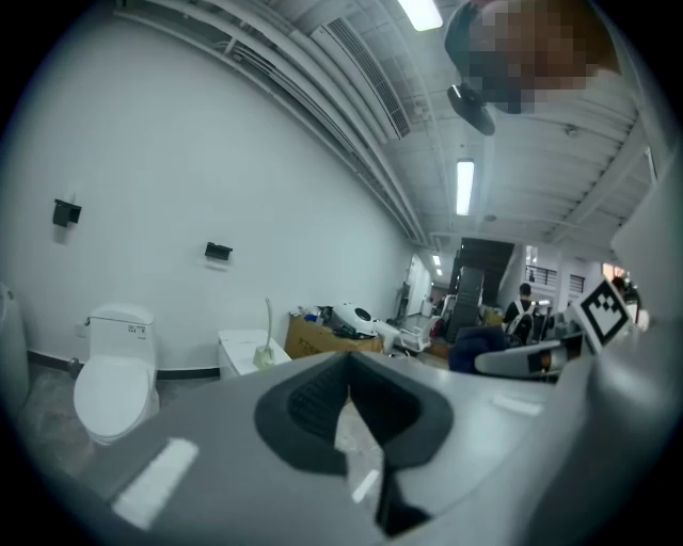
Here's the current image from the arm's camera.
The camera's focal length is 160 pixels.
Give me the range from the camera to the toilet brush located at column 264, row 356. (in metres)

Roughly 0.826 m.

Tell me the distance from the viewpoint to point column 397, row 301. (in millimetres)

Looks like 4377 mm.

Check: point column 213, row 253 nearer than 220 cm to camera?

yes

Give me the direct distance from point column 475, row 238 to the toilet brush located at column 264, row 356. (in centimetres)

I'd say 445.0 cm.

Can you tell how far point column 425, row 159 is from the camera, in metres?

About 1.859 m.

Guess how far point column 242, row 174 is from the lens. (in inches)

About 40.8 in.

